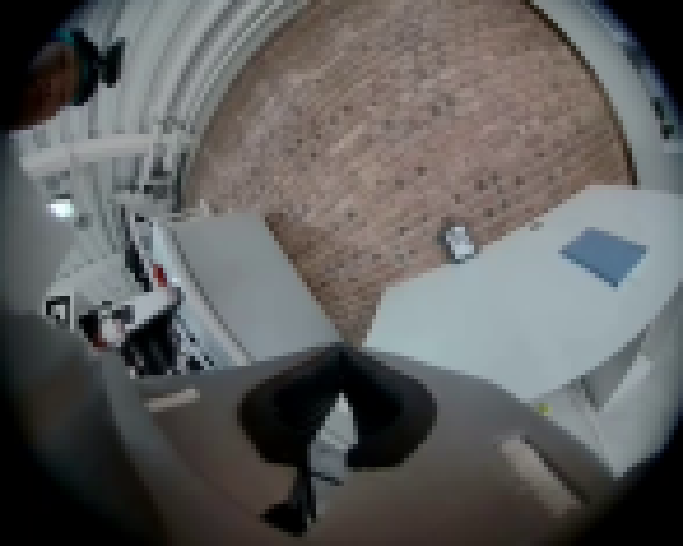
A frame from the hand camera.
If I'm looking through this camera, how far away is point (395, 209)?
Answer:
approximately 0.637 m
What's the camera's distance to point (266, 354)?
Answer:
approximately 0.552 m
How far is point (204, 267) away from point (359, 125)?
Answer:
approximately 0.838 m
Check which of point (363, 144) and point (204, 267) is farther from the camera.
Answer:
point (363, 144)
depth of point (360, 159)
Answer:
approximately 0.606 m
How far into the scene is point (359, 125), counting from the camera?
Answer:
approximately 0.547 m
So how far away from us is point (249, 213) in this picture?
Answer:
approximately 0.781 m
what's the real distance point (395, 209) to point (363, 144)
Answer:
approximately 0.309 m
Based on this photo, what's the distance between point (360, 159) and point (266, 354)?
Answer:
approximately 0.883 m
